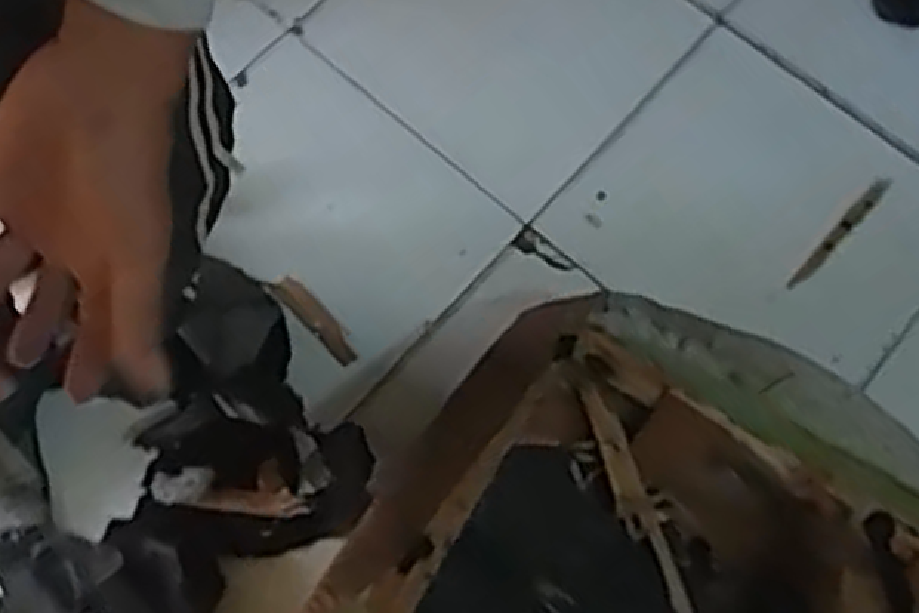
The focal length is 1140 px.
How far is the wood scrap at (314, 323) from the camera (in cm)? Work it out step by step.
Endpoints: (279, 280), (356, 360)
Actual span ≈ 12.7 cm
Span in the image = √((356 - 279)² + (360 - 280)²) = 111 px
Depth = focal length · actual span / span in the image = 1140 · 12.7 / 111 = 130.4 cm
